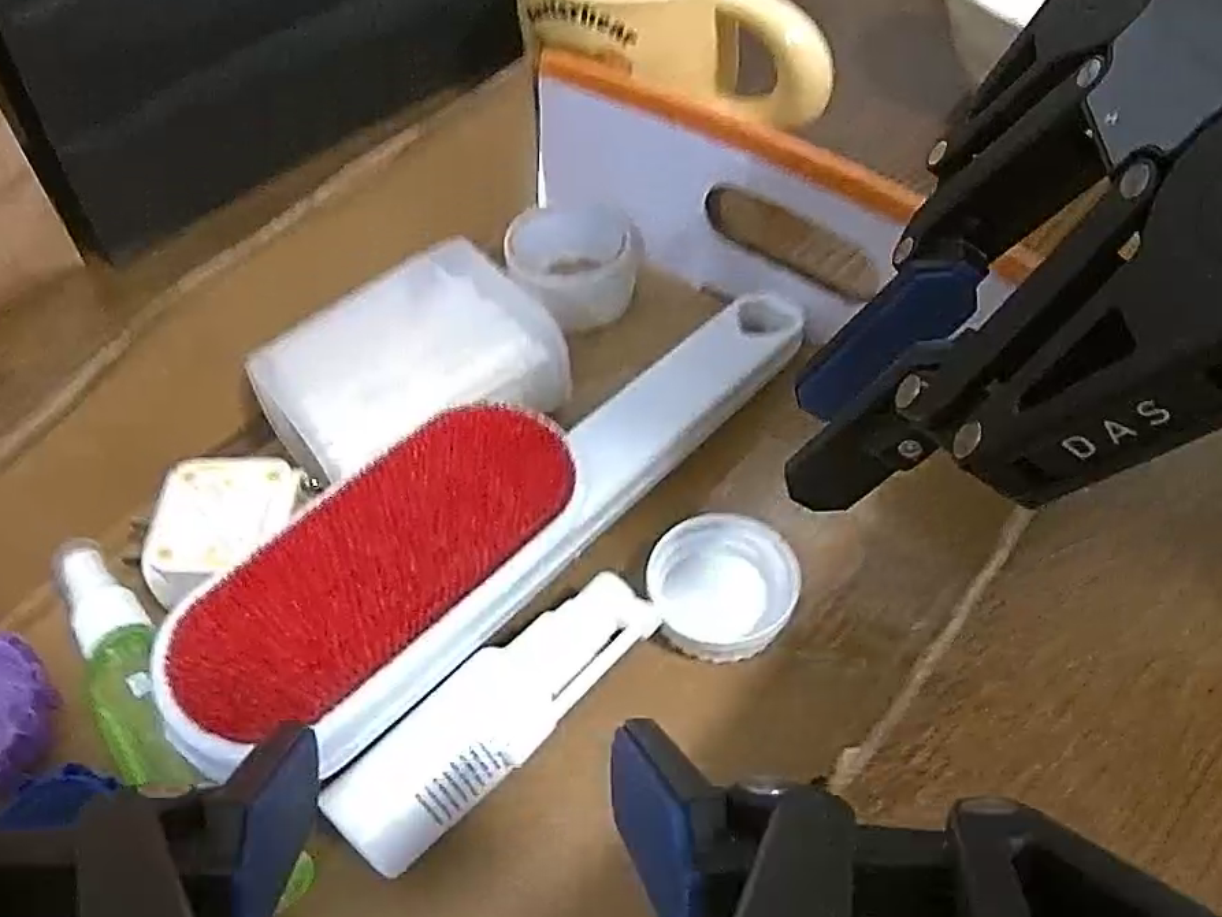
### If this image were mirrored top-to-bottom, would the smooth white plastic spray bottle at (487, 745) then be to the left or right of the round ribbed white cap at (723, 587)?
left

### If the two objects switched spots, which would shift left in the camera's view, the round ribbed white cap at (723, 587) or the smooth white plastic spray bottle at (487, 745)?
the round ribbed white cap

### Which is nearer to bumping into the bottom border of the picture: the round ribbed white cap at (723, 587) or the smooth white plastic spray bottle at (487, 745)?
the smooth white plastic spray bottle

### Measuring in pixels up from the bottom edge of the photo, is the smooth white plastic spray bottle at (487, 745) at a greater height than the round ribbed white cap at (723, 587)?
no

